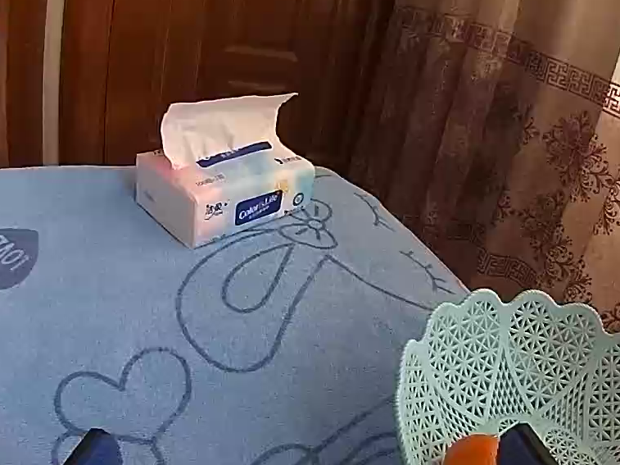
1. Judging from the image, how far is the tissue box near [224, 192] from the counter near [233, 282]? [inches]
2.8 in
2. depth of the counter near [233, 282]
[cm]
35.1 cm
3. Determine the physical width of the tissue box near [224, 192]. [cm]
13.5 cm
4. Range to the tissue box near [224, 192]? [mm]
372 mm
